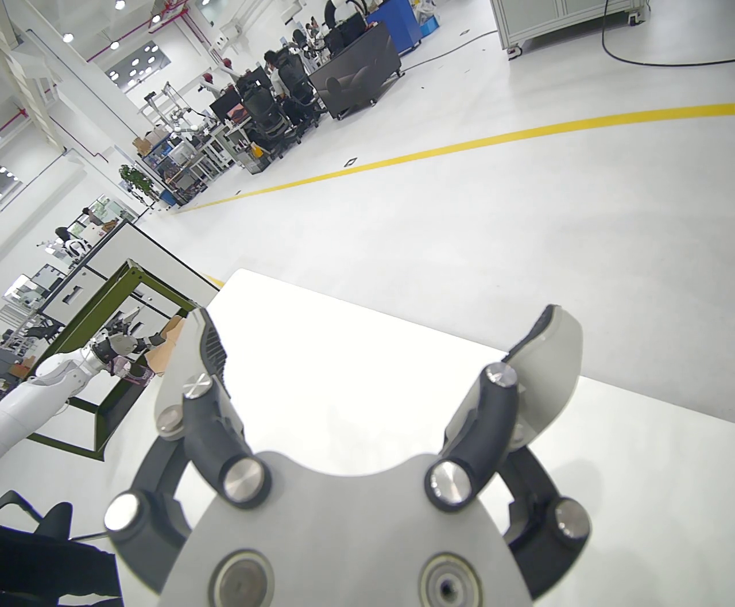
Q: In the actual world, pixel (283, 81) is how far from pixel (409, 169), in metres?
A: 2.61
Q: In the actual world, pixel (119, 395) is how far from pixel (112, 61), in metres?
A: 7.67
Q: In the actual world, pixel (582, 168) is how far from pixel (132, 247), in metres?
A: 2.28
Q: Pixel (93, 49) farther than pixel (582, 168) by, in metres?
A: 3.50
